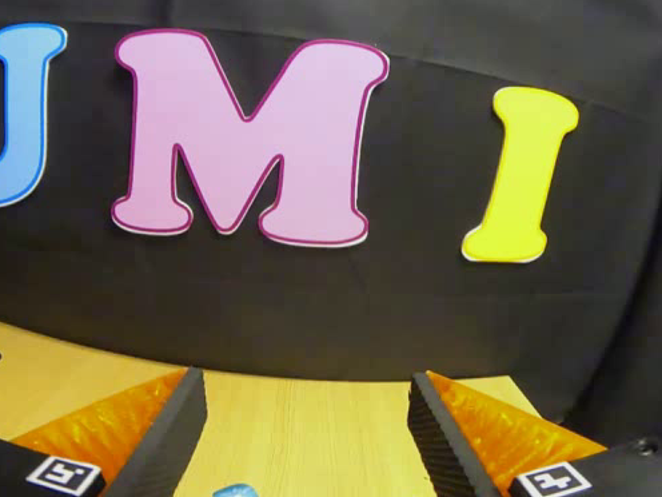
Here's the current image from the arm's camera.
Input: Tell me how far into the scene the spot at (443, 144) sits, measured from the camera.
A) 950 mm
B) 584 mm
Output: B
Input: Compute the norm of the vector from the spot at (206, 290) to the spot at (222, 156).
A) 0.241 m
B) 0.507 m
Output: A
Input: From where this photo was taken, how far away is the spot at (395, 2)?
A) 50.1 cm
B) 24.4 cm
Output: A
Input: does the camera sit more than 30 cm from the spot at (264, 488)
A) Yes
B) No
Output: A
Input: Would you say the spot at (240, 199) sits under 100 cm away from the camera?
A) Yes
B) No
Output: A
